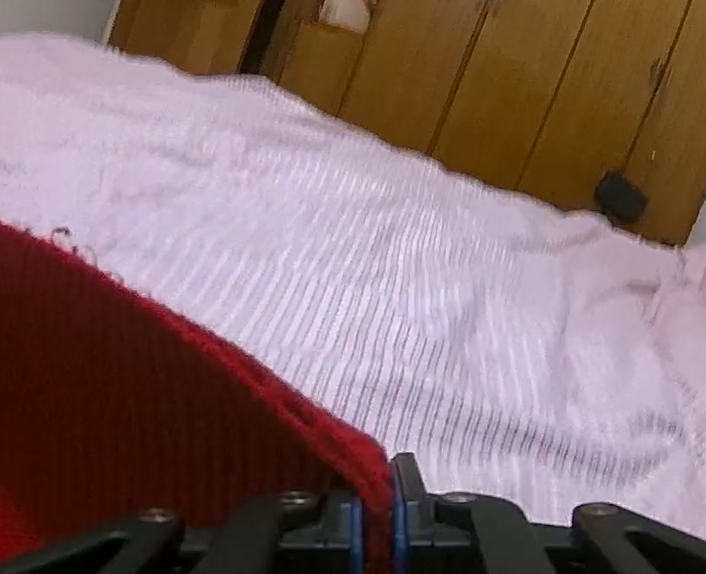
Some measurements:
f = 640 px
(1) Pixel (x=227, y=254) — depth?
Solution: approx. 477 mm
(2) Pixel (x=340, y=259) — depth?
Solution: approx. 551 mm
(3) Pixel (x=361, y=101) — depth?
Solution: approx. 2634 mm
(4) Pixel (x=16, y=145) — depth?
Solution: approx. 559 mm
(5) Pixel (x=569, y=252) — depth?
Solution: approx. 1008 mm
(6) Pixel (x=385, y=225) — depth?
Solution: approx. 696 mm
